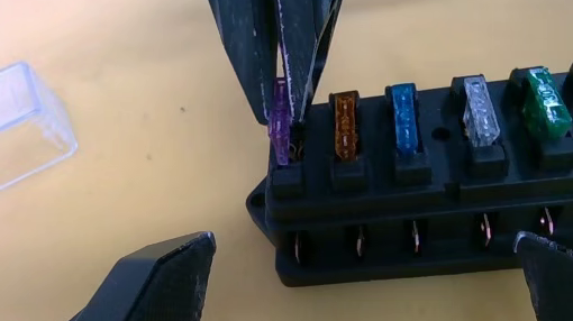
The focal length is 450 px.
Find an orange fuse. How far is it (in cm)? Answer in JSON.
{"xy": [344, 100], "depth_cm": 10.4}
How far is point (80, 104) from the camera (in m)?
0.185
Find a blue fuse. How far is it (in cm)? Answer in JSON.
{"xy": [402, 94], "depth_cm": 10.5}
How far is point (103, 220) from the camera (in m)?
0.146
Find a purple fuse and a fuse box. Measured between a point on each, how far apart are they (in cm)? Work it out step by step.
Purple fuse: pixel (280, 122), depth ≈ 9.7 cm
Fuse box: pixel (405, 183), depth ≈ 10.3 cm
Offset across the image ≈ 3.1 cm
Depth offset = 10.3 − 9.7 = 0.6 cm
Total distance = √(offset across the image² + depth offset²) = √(3.1² + 0.6²) = 3.2 cm
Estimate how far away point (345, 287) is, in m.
0.120
